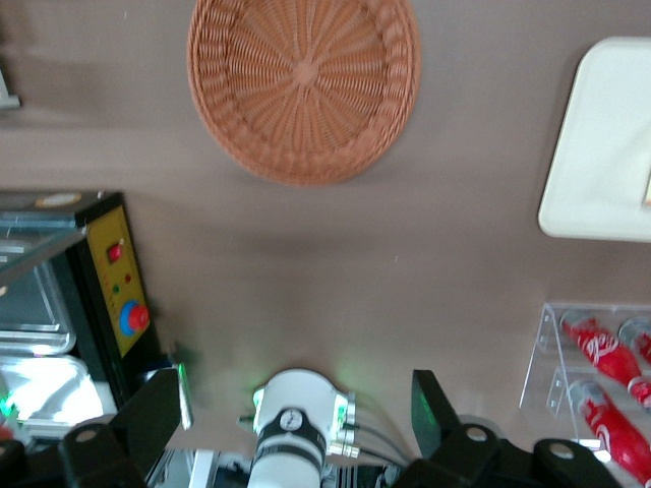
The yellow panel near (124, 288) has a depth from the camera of 64.4 cm.
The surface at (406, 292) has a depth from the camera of 67.4 cm.
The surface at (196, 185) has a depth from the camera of 62.5 cm.
